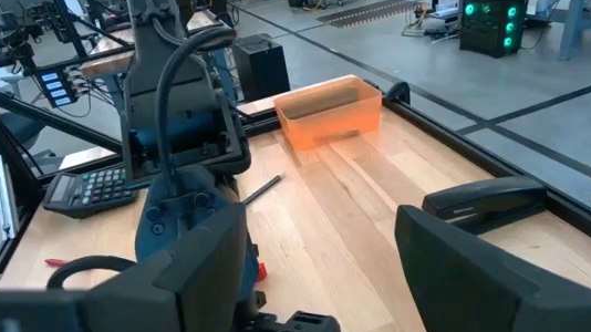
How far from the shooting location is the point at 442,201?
0.41m

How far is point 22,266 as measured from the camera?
515mm

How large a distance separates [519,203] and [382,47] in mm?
3951

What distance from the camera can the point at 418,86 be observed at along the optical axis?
2.98m

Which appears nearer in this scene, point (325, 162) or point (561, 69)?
point (325, 162)

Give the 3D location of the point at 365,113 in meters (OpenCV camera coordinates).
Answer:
(0.129, -0.097, 0.668)

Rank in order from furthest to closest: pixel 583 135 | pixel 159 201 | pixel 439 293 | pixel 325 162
pixel 583 135 → pixel 325 162 → pixel 159 201 → pixel 439 293

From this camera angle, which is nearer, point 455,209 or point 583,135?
point 455,209

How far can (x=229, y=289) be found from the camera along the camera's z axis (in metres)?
0.10

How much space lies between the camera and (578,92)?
8.085 feet

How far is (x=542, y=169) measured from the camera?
1.85m

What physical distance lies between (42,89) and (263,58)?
1346 millimetres

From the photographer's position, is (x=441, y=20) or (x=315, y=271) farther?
(x=441, y=20)

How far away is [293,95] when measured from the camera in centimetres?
74.3

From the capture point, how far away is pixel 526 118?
2.29 m

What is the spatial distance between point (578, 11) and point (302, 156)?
3345mm

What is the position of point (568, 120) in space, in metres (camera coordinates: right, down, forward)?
(1.646, -0.277, 2.197)

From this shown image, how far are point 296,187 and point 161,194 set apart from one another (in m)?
0.38

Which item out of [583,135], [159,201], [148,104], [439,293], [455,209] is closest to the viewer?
[439,293]

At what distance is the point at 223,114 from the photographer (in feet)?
0.84

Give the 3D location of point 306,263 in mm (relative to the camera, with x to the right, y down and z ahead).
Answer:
(12, 118, 435)

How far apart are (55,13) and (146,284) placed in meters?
2.54

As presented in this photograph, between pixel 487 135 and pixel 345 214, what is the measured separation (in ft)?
6.68
